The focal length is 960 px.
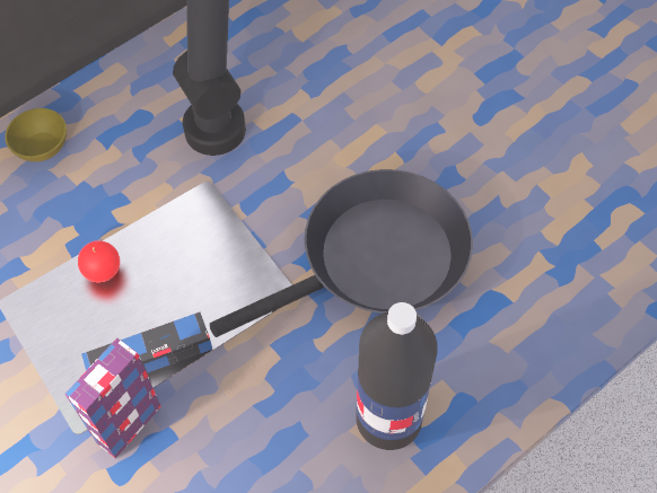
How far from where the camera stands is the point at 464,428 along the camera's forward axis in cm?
128.8

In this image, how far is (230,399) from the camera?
1309 mm

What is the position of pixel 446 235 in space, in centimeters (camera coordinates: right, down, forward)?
(17.4, -1.7, 143.2)

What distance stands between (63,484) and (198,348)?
25.0cm

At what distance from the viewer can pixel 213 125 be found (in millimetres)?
1478

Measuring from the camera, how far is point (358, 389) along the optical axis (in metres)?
1.185

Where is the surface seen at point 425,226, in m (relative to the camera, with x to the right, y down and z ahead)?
(0.143, -0.030, 1.441)

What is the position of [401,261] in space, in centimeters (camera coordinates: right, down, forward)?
(10.6, 2.1, 141.1)

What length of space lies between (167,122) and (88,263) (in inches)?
12.11

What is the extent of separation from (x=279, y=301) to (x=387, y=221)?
228 mm

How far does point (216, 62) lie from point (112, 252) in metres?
0.309

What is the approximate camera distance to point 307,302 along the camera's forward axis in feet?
4.536

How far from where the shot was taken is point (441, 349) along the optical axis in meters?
1.345

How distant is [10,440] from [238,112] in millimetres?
599

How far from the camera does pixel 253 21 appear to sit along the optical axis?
1.656 meters

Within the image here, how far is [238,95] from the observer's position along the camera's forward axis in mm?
1428

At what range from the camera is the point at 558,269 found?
4.618 feet
